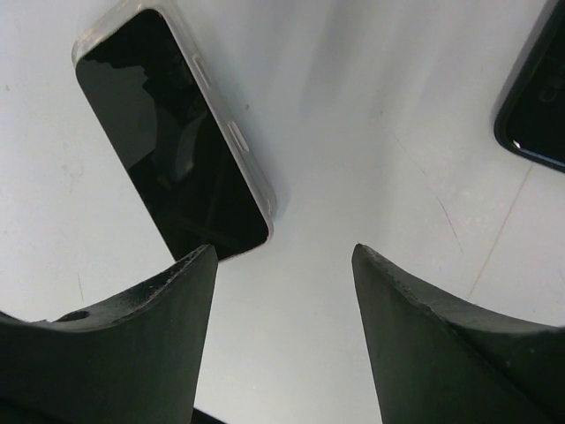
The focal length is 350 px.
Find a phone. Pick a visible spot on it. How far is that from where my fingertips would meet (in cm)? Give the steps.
Where the fingertips would meet: at (280, 248), depth ≈ 14.9 cm
Phone: at (173, 132), depth ≈ 20.5 cm
Ahead = object depth − fingertip depth = 20.5 − 14.9 = 5.6 cm
Right of the fingertips ≈ -6.3 cm
Down from the fingertips ≈ -6.2 cm
Distance = √(ahead² + right² + down²) = √(5.6² + (-6.3)² + (-6.2)²) = 10.5 cm
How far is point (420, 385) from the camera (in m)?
0.074
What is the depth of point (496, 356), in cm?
4.9
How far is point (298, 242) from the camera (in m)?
0.218
